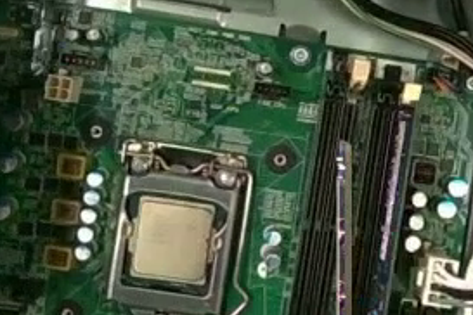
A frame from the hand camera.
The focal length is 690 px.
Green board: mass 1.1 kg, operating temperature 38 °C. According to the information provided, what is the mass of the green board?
The mass of the green board is 1.1 kg.
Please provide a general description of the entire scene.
The photo shows a green computer motherboard viewed from above, with a processor seated in a metal retention frame. To its right are long dark memory slots with modules standing in some of them. Small capacitors, connectors and cables appear around the board, with grey metal casing visible at the top.
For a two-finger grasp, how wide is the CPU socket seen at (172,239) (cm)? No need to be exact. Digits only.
5
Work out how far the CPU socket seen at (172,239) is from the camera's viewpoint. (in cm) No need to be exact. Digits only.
27
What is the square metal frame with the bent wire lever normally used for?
It is normally used to hold a processor firmly in place.
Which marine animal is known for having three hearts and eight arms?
The octopus
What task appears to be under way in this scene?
Assembling or servicing a computer
